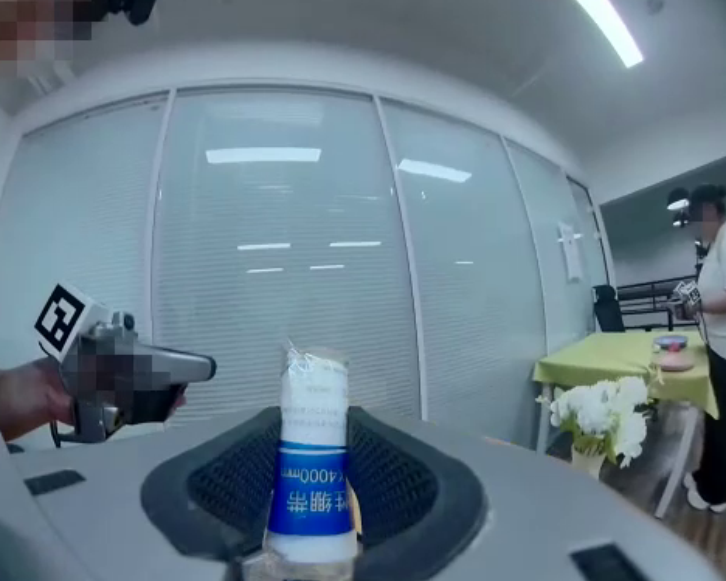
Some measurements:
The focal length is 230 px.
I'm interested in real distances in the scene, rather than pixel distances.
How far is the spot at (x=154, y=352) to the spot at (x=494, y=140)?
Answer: approximately 221.6 cm
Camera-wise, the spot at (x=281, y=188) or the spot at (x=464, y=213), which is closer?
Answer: the spot at (x=281, y=188)
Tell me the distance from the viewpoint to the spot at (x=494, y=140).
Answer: approximately 157.2 cm
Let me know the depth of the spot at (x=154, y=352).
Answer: approximately 15.3 cm
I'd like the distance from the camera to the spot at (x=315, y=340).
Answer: approximately 89.0 cm
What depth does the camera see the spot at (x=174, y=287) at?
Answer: approximately 70.1 cm
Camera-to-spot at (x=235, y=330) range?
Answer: approximately 77.5 cm
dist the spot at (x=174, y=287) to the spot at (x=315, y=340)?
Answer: approximately 59.0 cm
